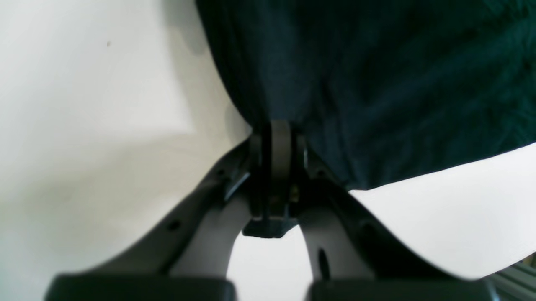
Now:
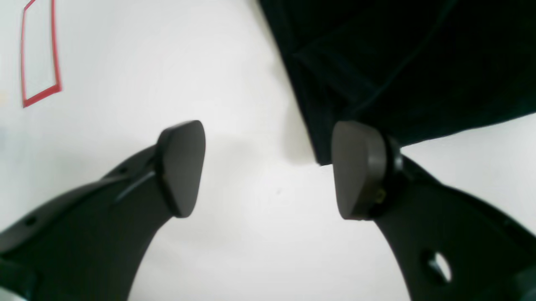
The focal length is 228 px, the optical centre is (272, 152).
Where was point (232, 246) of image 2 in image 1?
[48, 114]
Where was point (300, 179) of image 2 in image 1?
[157, 28]
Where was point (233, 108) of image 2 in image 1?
out of view
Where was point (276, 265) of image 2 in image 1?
[114, 141]
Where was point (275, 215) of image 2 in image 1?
[118, 71]
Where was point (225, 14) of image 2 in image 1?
out of view
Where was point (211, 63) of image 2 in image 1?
out of view
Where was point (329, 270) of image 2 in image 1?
[185, 147]
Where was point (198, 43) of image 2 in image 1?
out of view
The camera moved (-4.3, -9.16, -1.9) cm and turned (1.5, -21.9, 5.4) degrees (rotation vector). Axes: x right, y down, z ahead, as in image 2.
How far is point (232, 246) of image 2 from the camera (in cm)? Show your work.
In image 1: (48, 114)
Lens distortion: small
Corrected for the turn = (48, 114) rotated by (-1.5, 21.9, -5.4) degrees = (176, 141)
Shift in y = 141 − 246 = -105 px
Pixels from centre = 141 − 152 = -11 px
Depth = (focal length × move down − pixels from centre × move ahead) ÷ shift = (228 × (-9.16) − (-11) × (-1.9)) ÷ (-105) = (-2088.48 − 20.9) ÷ (-105) = -2109.38 ÷ (-105) = 20.1 cm
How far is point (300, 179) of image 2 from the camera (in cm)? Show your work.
In image 1: (157, 28)
Lens distortion: small
Corrected for the turn = (157, 28) rotated by (-1.5, 21.9, -5.4) degrees = (244, 55)
Shift in y = 55 − 179 = -124 px
Pixels from centre = 55 − 152 = -97 px
Depth = (focal length × move down − pixels from centre × move ahead) ÷ shift = (228 × (-9.16) − (-97) × (-1.9)) ÷ (-124) = (-2088.48 − 184.3) ÷ (-124) = -2272.78 ÷ (-124) = 18.3 cm
